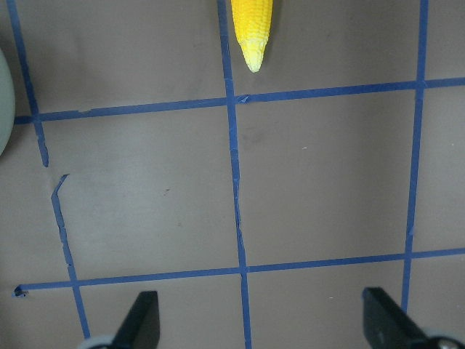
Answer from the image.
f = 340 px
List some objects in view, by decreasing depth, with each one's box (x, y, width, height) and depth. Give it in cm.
- pale green plate: [0, 49, 15, 106]; 37.6 cm
- yellow toy corn: [231, 0, 41, 73]; 35.7 cm

